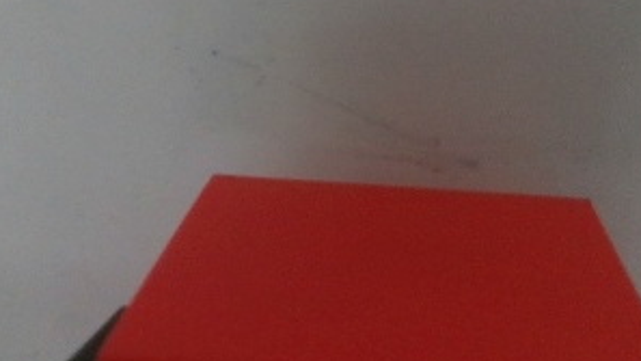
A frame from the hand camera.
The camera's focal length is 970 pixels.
1. Compute the depth of pixel 536,11 in camera coordinates. Tell me briefly.
The distance from the camera to pixel 536,11 is 0.129 metres.
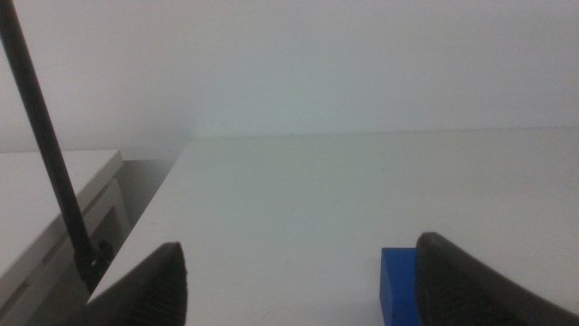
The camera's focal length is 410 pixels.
2. Compute the depth of pixel 302,282 in camera coordinates. Tell me briefly.
The distance from the camera to pixel 302,282 is 0.353 metres.
